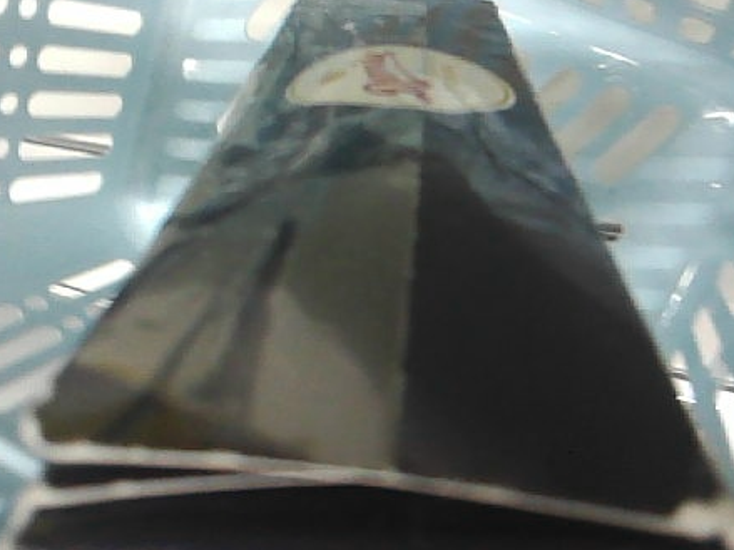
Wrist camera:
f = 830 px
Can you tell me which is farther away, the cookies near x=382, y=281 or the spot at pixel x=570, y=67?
the spot at pixel x=570, y=67
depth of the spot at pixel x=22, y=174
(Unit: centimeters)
around 29.0 centimeters
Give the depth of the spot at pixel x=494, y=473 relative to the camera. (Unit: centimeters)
around 6.2 centimeters
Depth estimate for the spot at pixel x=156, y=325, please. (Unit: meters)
around 0.077 meters
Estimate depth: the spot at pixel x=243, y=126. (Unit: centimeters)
around 12.4 centimeters
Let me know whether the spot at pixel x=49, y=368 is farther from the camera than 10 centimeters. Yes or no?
yes
